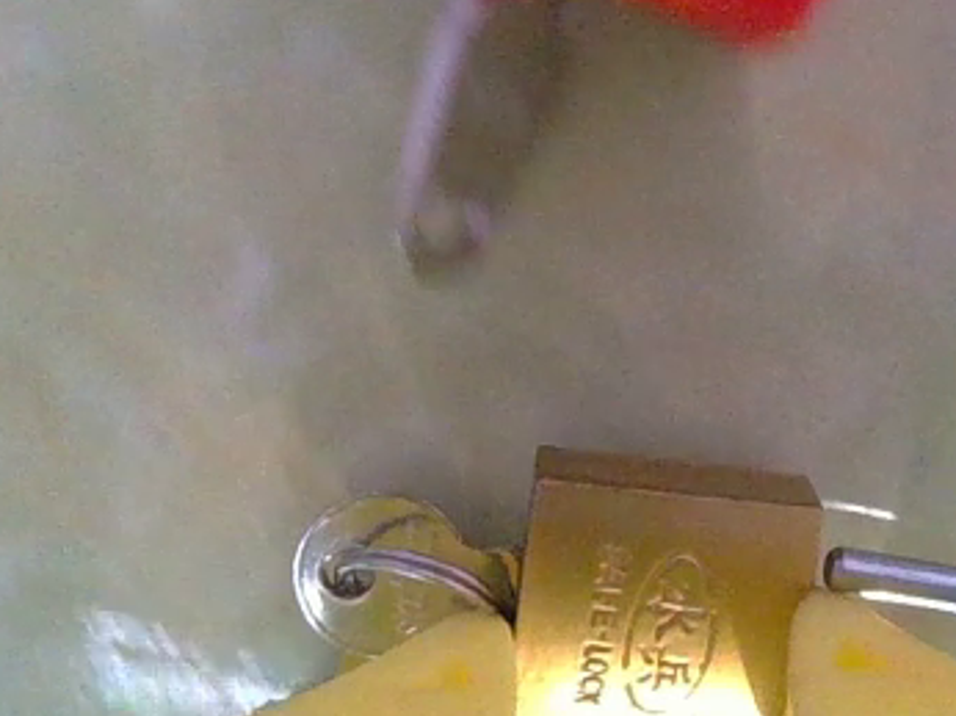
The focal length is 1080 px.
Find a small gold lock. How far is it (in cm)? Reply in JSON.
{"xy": [667, 570], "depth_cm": 8.7}
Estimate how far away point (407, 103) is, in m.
0.094
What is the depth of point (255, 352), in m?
0.095
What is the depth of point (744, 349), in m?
0.098
